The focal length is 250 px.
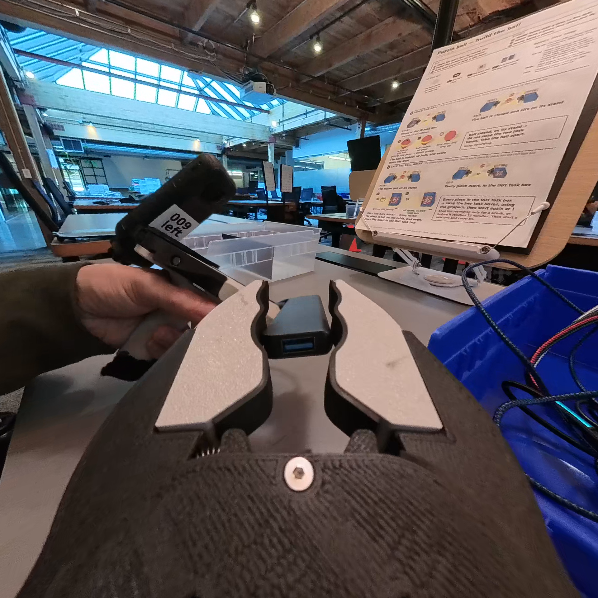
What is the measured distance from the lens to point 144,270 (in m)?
0.186

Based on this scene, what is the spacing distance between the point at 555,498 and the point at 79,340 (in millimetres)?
315

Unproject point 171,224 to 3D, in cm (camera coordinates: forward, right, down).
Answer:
(22.9, -11.7, -6.8)

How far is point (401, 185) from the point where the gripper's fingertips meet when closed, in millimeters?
464

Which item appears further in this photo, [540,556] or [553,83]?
[553,83]

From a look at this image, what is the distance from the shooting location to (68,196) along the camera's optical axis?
4.465 metres

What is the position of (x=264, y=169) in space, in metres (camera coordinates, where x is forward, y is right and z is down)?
(2.904, -0.398, -1.501)

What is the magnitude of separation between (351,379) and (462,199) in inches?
18.53

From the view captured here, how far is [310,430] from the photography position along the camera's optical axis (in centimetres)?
20.0

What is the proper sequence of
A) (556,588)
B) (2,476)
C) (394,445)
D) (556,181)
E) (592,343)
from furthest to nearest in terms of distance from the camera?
(556,181)
(592,343)
(2,476)
(394,445)
(556,588)

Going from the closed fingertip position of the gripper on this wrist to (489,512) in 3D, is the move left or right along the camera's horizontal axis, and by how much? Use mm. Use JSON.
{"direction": "right", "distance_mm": 36}

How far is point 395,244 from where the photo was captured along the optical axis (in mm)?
488

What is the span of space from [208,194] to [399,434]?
0.235m

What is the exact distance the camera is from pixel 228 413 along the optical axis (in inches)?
2.56

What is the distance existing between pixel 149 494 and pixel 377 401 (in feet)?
0.179

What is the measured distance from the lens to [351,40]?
4475mm

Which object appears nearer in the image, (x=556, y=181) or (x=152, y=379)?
(x=152, y=379)

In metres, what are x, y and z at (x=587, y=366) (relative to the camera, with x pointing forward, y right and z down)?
(0.277, 0.319, 0.075)

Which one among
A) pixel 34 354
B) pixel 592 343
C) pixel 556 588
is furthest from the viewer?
pixel 592 343

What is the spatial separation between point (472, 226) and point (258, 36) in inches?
242.67

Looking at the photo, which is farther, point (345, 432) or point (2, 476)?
point (2, 476)

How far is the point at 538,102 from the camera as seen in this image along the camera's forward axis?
0.384 metres

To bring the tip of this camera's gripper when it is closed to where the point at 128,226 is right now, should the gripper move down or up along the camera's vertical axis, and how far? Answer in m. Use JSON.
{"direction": "up", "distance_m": 0.054}

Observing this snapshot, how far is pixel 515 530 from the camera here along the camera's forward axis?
46 mm

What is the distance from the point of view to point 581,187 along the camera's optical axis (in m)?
0.329

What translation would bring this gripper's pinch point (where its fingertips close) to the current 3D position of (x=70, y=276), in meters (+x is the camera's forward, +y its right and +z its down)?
(0.048, -0.175, -0.009)

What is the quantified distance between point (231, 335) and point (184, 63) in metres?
6.352
